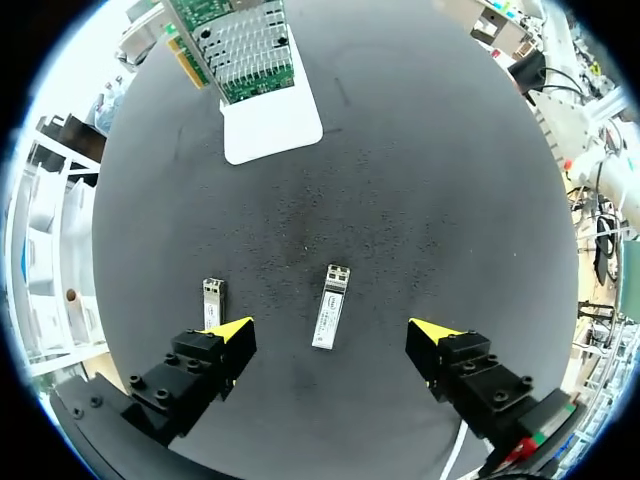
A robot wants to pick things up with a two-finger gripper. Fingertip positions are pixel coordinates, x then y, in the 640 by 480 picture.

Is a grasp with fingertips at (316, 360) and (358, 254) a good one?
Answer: Yes

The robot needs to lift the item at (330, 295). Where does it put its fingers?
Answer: [[304, 301], [356, 312]]

